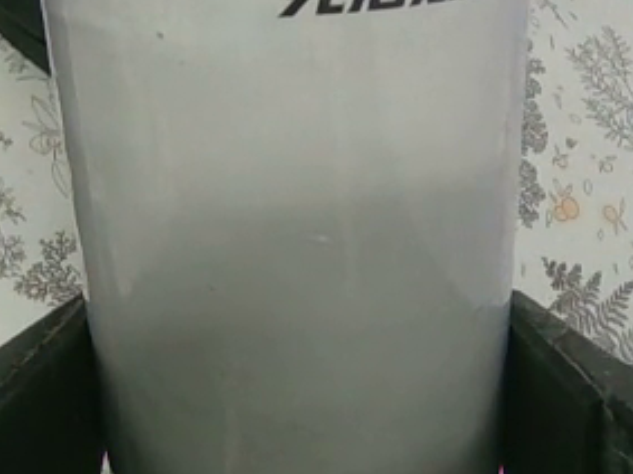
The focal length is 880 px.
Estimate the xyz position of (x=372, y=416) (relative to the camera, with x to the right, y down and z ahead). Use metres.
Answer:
(0.007, 0.021, 0.105)

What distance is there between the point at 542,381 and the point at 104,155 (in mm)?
63

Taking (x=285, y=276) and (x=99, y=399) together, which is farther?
(x=99, y=399)

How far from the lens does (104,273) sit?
0.11 meters

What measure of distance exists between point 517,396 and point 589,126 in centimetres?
36.5

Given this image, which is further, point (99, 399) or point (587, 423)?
point (99, 399)

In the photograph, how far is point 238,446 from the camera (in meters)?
0.11

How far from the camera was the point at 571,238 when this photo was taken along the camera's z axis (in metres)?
0.43

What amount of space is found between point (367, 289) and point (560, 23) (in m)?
0.42

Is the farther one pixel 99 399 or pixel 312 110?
pixel 99 399

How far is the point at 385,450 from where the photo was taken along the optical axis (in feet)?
0.35

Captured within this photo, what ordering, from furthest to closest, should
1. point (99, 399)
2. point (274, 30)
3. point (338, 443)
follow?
point (99, 399) > point (338, 443) > point (274, 30)

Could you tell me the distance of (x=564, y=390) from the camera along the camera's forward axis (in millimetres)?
106

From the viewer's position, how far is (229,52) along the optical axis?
86mm

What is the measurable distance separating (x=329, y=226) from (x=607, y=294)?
367 mm

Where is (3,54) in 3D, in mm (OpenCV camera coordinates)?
(-131, -76, 361)

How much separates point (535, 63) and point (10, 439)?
413mm

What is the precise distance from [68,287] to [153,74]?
266mm

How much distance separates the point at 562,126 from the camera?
456mm

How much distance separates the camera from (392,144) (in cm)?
9.2

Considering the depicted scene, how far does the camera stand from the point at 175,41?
0.284 feet

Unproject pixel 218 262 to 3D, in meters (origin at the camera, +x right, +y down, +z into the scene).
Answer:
(-0.011, 0.003, 0.096)

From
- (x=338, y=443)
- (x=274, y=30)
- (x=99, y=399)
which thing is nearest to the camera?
(x=274, y=30)
